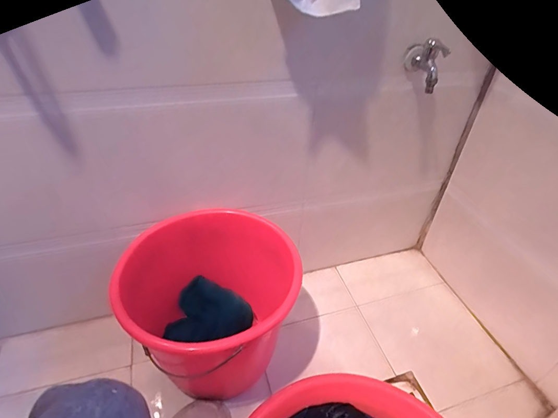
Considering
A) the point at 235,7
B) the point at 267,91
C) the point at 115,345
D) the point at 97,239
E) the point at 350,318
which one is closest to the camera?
the point at 235,7

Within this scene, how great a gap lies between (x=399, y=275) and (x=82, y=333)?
0.932 meters

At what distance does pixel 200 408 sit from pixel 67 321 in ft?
1.476

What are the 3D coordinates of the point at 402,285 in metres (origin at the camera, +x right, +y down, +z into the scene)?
(0.388, 0.239, 1.075)

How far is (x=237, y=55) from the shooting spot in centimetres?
61.2

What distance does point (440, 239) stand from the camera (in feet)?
3.560

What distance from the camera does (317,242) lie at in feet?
3.287

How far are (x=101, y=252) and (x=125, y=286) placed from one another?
162mm

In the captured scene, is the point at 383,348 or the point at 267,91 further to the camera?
the point at 383,348

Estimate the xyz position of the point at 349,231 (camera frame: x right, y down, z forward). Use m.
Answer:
(0.213, 0.069, 1.031)

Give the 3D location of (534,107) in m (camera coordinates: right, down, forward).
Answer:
(0.549, -0.219, 0.736)

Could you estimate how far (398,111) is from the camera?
31.75 inches

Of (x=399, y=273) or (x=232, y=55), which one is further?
(x=399, y=273)

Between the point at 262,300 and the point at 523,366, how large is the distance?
0.676 metres

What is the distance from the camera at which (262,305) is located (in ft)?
2.748

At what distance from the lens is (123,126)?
643mm

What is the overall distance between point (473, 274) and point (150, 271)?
34.19 inches

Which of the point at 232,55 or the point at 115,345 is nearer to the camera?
the point at 232,55

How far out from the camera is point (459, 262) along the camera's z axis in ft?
3.333

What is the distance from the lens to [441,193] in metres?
1.030

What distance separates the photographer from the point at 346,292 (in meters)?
1.042

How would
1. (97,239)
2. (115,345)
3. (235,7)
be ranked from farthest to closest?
1. (115,345)
2. (97,239)
3. (235,7)

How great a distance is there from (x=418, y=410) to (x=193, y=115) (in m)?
0.717
